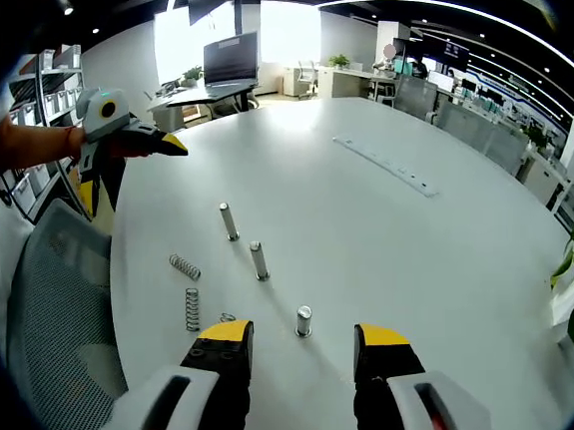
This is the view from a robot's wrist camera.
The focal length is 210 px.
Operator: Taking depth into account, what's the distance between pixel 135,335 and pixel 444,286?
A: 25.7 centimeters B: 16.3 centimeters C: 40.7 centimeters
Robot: C
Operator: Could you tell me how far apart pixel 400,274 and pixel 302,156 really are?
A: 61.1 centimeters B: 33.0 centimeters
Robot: B
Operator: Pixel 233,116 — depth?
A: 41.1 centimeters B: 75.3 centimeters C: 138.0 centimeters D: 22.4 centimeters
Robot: B
